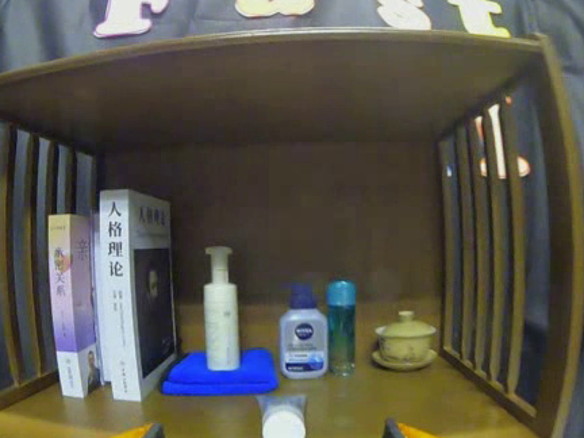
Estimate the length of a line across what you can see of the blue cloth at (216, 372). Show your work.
True span ≈ 12.9 cm
Edges: (166, 374), (274, 370)
Span in pixels = sqrt((274 - 166)^2 + (374 - 370)^2) = 108 px
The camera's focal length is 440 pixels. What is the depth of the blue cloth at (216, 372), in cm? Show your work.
Distance = focal length * true span / span in pixels = 440 * 12.9 / 108 = 52.6 cm
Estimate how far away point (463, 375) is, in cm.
51.4
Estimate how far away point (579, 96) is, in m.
1.003
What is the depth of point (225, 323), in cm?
55.0
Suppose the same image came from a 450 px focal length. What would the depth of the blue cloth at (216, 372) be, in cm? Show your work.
Distance = focal length * true span / span in pixels = 450 * 12.9 / 108 = 53.8 cm
